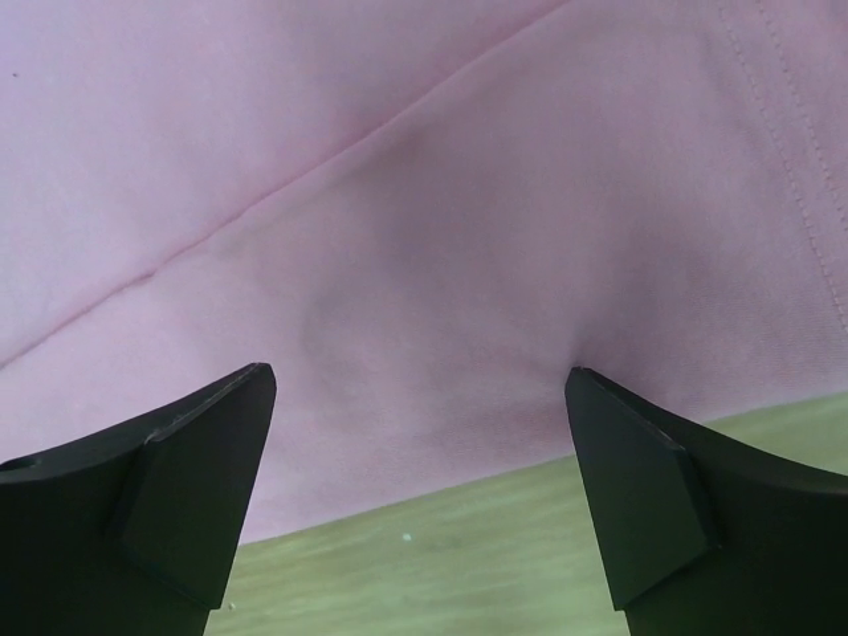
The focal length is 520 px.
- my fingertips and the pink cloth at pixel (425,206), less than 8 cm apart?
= Yes.
